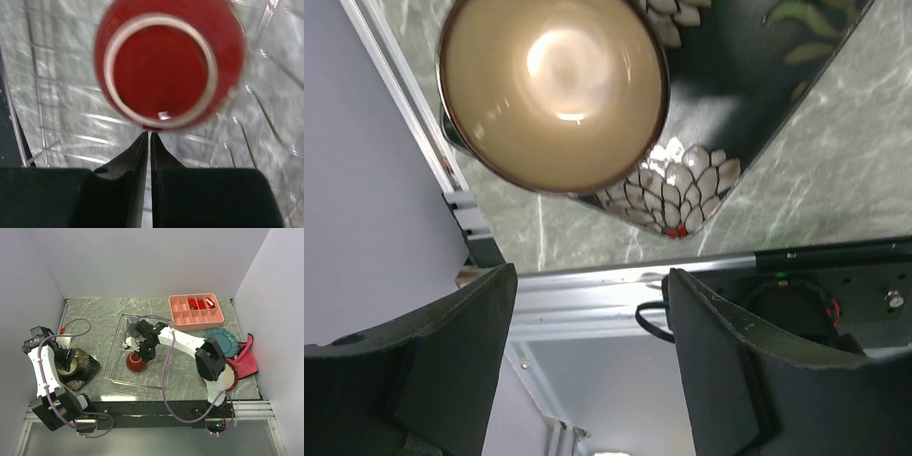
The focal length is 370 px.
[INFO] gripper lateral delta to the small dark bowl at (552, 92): left by 3 cm
